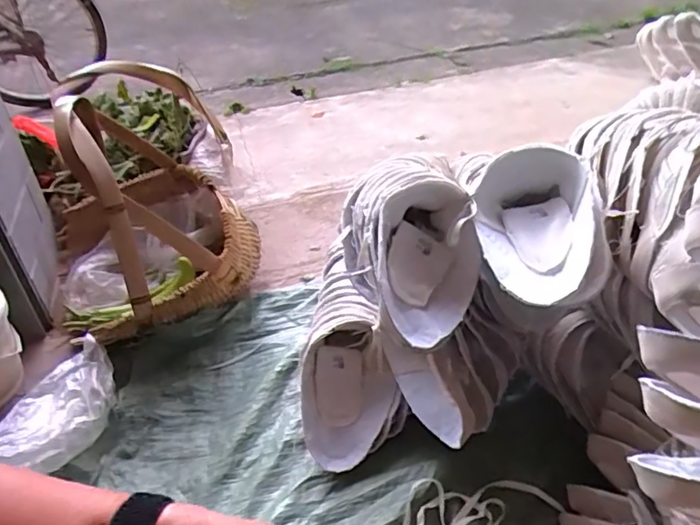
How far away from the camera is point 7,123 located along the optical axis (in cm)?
105.7

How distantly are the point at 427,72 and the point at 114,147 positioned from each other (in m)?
1.741

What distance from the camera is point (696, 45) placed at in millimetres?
1446

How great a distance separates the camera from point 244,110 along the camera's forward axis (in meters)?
1.894

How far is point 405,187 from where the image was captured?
26.98 inches

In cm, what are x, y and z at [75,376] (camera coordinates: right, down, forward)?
(-43.6, 18.0, 88.2)

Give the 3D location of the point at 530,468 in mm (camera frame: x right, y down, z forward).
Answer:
(272, 311, 840)

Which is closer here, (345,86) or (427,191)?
(427,191)

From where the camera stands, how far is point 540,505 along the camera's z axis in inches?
31.25

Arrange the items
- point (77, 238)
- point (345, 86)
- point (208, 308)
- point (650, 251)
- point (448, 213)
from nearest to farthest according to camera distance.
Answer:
point (650, 251) → point (448, 213) → point (208, 308) → point (77, 238) → point (345, 86)

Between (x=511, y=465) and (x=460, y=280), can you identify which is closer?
(x=460, y=280)

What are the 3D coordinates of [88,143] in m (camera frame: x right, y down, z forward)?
(-0.370, -0.169, 0.785)

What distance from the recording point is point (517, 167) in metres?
0.719

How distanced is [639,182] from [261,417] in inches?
25.80

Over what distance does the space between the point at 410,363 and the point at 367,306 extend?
0.115 m

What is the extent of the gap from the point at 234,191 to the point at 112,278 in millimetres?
310

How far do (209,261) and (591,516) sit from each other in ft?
2.231

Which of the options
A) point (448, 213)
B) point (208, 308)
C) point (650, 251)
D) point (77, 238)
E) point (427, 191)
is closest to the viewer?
point (650, 251)

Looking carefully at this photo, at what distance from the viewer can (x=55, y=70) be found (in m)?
1.744

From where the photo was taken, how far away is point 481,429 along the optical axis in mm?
769

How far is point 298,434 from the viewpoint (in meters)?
0.899

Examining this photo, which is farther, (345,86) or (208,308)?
(345,86)

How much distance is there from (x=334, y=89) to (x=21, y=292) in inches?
65.97
